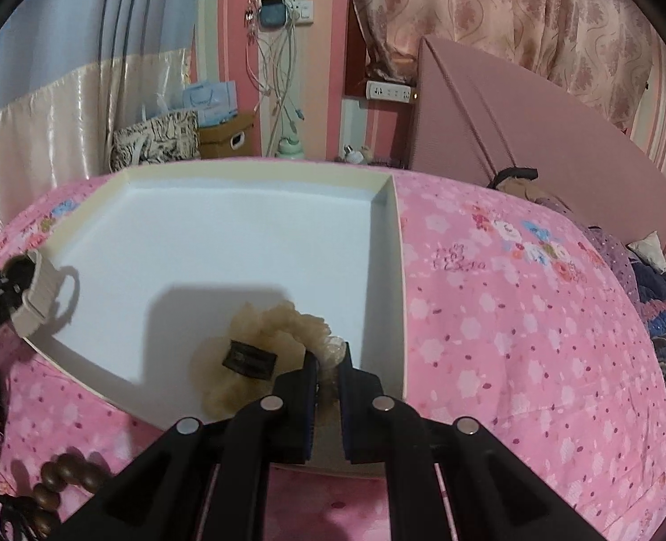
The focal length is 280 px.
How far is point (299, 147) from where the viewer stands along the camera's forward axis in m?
0.892

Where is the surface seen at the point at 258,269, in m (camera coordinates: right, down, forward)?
(-0.053, -0.001, 0.193)

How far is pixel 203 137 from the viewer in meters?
0.638

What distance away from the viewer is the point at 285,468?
0.101m

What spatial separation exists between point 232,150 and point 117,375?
0.800 m

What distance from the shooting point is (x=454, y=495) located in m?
0.047

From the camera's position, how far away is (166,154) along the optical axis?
53.4cm

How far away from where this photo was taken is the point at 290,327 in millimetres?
123

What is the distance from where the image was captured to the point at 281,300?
6.87 inches

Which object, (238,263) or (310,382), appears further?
(238,263)

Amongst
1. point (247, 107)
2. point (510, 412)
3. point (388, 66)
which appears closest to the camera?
point (510, 412)

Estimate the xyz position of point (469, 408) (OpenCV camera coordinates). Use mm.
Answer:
(75, 75, 123)

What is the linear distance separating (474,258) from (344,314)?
12.1cm

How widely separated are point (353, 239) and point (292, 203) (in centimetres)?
7.5

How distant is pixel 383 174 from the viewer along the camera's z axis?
0.820ft

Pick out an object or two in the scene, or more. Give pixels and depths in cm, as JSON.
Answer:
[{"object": "pink-and-cream striped wall", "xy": [325, 75], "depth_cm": 74.7}, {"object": "mauve padded headboard", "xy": [525, 133], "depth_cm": 68.0}]

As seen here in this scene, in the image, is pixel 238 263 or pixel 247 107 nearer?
pixel 238 263

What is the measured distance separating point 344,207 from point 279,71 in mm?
804
